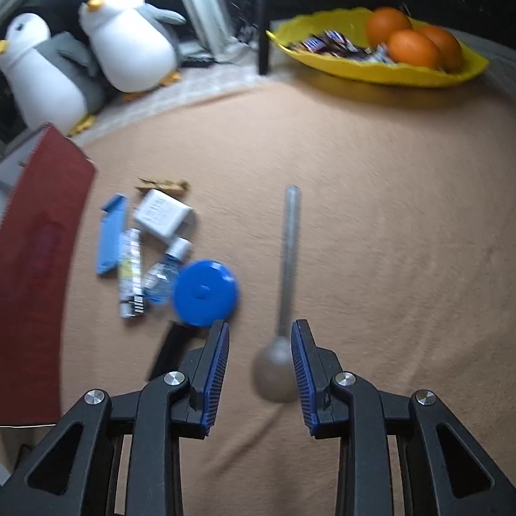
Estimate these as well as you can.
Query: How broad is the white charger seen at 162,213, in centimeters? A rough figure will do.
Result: 4 cm.
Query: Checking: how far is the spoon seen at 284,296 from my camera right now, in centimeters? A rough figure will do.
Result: 19 cm.
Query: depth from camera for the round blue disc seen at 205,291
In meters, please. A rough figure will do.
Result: 0.19 m.
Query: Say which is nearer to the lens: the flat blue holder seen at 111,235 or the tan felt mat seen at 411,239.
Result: The tan felt mat.
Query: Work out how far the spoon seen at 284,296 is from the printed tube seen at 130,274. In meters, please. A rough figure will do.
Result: 0.13 m.
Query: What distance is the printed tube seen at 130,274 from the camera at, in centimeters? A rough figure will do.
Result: 21 cm.
